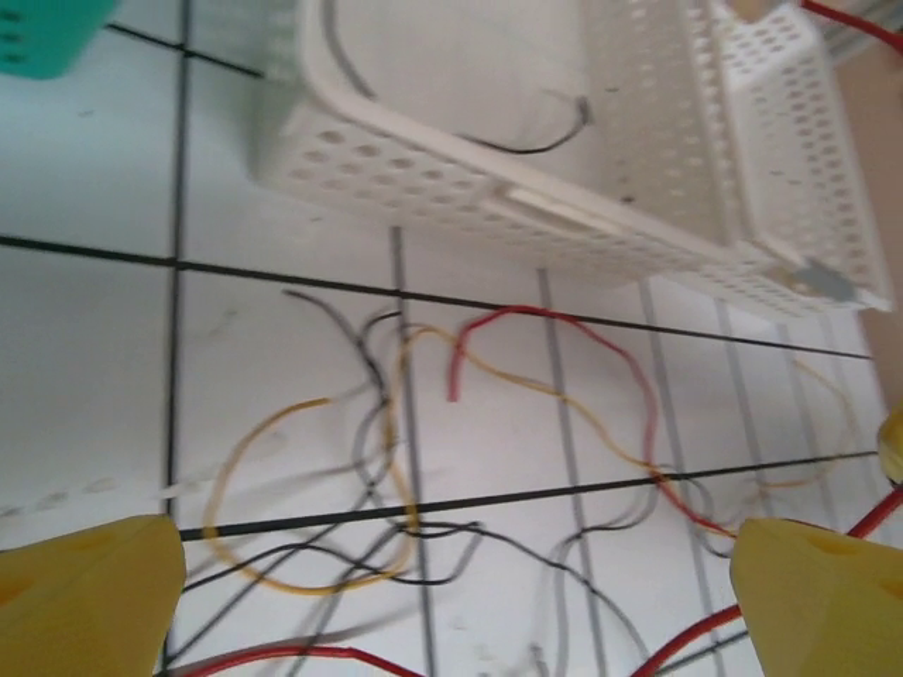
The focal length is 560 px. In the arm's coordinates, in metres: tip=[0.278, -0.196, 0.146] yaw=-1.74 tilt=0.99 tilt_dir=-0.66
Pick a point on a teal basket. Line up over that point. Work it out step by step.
Teal basket: pixel (45, 34)
Spot straight below the gripper: (228, 549)
Offset right in the picture ≈ -0.088 m
Offset up in the picture ≈ 0.146 m
Picture right, in the arm's axes = (cos(yaw), sin(yaw)) = (cos(-1.74), sin(-1.74)) = (-0.168, -0.986)
Picture up, in the arm's axes = (-sin(yaw), cos(yaw)) = (0.986, -0.168)
Move = offset right × picture right + offset up × picture up = -0.088 × (-0.168, -0.986) + 0.146 × (0.986, -0.168) = (0.159, 0.062) m
New position = tip + move = (0.278, -0.196) + (0.159, 0.062) = (0.437, -0.134) m
Length of the move = √(0.159² + 0.062²) = 0.171 m
Lined up already (within 0.02 m)? 0.171 ≥ 0.02, so no
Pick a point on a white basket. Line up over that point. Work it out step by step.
White basket: pixel (387, 158)
Spot straight below the gripper: (228, 549)
Offset right in the picture ≈ 0.022 m
Offset up in the picture ≈ 0.140 m
Picture right, in the arm's axes = (cos(yaw), sin(yaw)) = (cos(-1.74), sin(-1.74)) = (-0.168, -0.986)
Picture up, in the arm's axes = (-sin(yaw), cos(yaw)) = (0.986, -0.168)
Move = offset right × picture right + offset up × picture up = 0.022 × (-0.168, -0.986) + 0.140 × (0.986, -0.168) = (0.134, -0.045) m
New position = tip + move = (0.278, -0.196) + (0.134, -0.045) = (0.412, -0.241) m
Length of the move = √(0.134² + (-0.045)²) = 0.141 m
Lined up already (within 0.02 m)? 0.141 ≥ 0.02, so no
